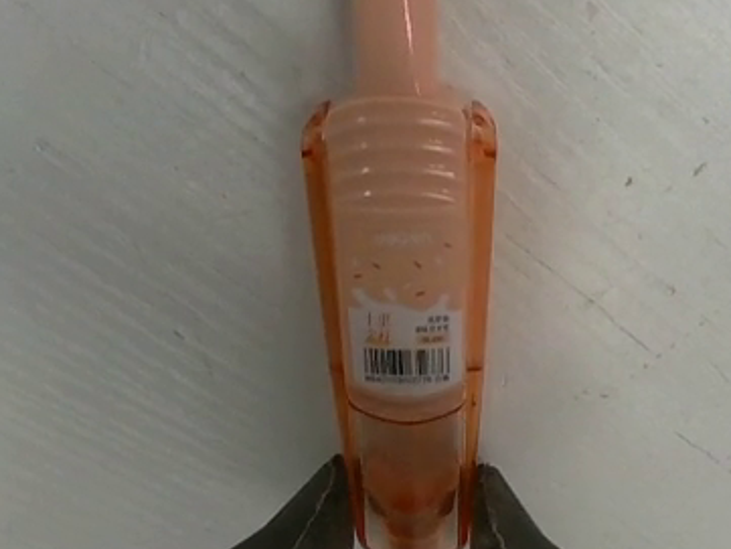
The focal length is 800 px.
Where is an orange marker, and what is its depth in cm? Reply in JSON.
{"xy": [397, 157], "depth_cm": 10.5}
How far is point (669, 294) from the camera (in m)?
0.132
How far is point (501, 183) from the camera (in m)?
0.121
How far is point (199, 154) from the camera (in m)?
0.118
